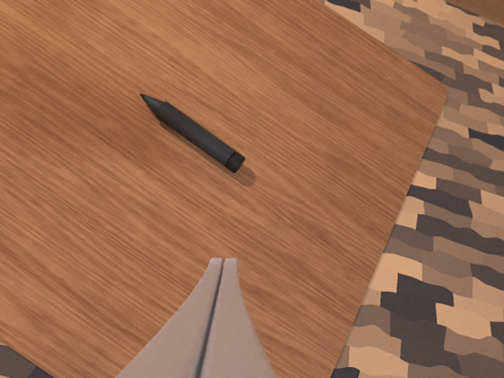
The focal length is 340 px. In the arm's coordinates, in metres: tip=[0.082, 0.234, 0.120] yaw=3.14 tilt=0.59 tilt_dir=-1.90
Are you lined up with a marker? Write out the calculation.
Marker: pixel (195, 134)
Going straight down, the gripper lands at: (202, 285)
Gap right in the picture ≈ -0.014 m
Gap up in the picture ≈ 0.119 m
Picture right, in the arm's axes = (cos(yaw), sin(yaw)) = (cos(3.14), sin(3.14)) = (-1.000, 0.002)
Picture up, in the arm's axes = (-sin(yaw), cos(yaw)) = (-0.002, -1.000)
Move = gap right · picture right + gap up · picture up = -0.014 · (-1.000, 0.002) + 0.119 · (-0.002, -1.000) = (0.014, -0.119) m
Target = tip + move = (0.082, 0.234) + (0.014, -0.119) = (0.096, 0.115) m
Distance to move = √(0.014² + (-0.119)²) = 0.120 m
Lined up (within 0.02 m)? 0.120 ≥ 0.02, so no
